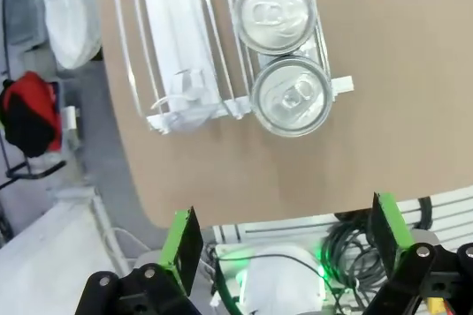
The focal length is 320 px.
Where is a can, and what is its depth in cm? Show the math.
Location: (275, 12)
Opposite edges: (237, 28), (312, 2)
Apparent size = √((312 - 237)² + (28 - 2)²) = 79 px
True size ≈ 5.3 cm
Distance = focal length × true size / apparent size = 320 × 5.3 / 79 = 21.5 cm
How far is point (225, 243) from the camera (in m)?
0.58
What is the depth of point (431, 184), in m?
0.38
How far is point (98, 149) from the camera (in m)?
1.40
